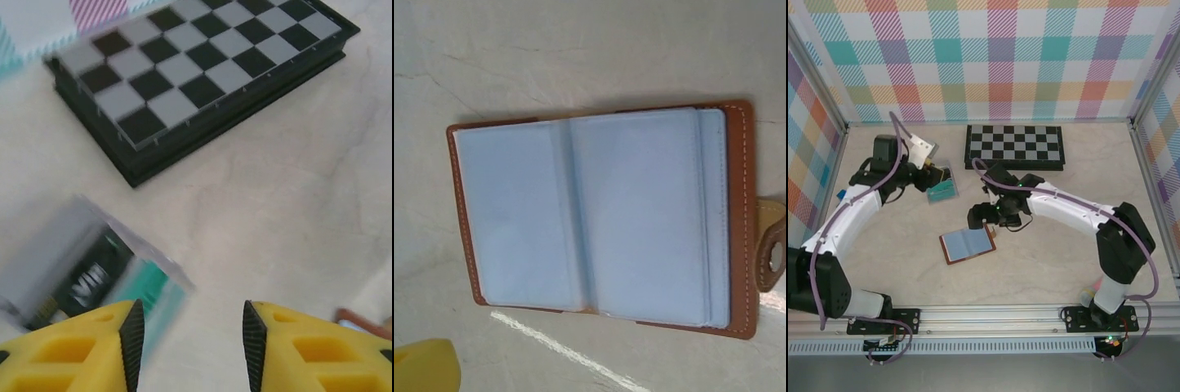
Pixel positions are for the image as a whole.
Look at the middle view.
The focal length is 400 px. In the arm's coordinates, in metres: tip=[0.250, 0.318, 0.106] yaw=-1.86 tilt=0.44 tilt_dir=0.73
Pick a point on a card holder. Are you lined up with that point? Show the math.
Card holder: at (606, 221)
Where the gripper would land: (717, 246)
Gap right in the picture ≈ -0.051 m
Gap up in the picture ≈ 0.007 m
Picture right, in the arm's axes = (cos(yaw), sin(yaw)) = (cos(-1.86), sin(-1.86)) = (-0.285, -0.958)
Picture up, in the arm's axes = (-sin(yaw), cos(yaw)) = (0.958, -0.285)
Move = gap right × picture right + gap up × picture up = -0.051 × (-0.285, -0.958) + 0.007 × (0.958, -0.285) = (0.021, 0.047) m
Goal = tip + move = (0.250, 0.318) + (0.021, 0.047) = (0.271, 0.365) m
Length of the move = √(0.021² + 0.047²) = 0.051 m
Lined up (within 0.02 m)? 0.051 ≥ 0.02, so no
